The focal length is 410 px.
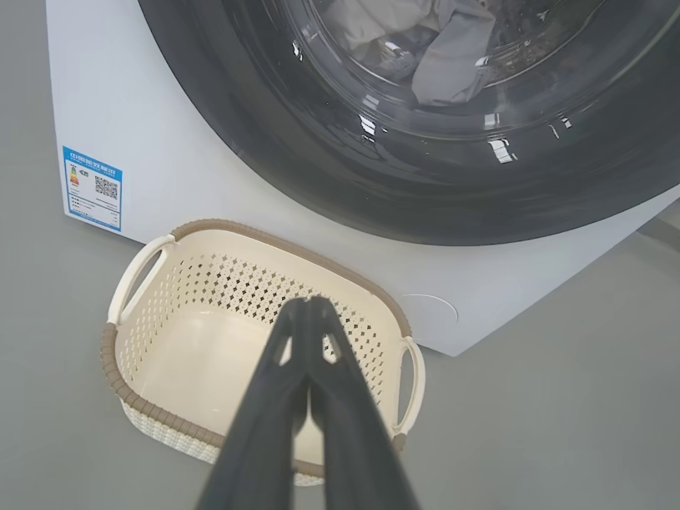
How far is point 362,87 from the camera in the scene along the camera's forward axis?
342 millimetres

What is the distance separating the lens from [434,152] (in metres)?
0.345

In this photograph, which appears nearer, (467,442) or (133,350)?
(133,350)

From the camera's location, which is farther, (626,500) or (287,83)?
(626,500)

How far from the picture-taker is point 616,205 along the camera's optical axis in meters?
0.337

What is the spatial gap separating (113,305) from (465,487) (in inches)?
17.68

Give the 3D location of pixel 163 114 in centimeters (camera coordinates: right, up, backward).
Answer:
(-16.3, 12.9, -35.8)

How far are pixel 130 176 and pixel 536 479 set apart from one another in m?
0.629

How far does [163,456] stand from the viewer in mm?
390

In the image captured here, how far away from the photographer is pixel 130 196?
0.438m

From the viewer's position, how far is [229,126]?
32.5cm

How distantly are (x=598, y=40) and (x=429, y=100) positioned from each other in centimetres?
13.3

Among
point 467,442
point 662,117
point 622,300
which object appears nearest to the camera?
point 662,117

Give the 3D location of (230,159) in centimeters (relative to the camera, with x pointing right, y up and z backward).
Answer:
(-10.7, 9.3, -38.7)

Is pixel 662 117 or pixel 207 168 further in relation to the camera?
pixel 207 168

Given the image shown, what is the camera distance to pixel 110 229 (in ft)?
1.589

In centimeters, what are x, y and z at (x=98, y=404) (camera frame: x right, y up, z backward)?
(-24.0, -14.9, -39.4)

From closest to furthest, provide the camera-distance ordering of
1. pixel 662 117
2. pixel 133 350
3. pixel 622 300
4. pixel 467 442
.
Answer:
pixel 662 117 < pixel 133 350 < pixel 467 442 < pixel 622 300

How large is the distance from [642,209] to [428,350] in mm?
329

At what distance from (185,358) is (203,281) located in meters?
0.089

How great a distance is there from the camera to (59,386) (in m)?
0.387

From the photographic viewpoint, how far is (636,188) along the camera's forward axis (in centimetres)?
32.2

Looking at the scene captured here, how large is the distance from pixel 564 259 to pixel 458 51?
244 mm
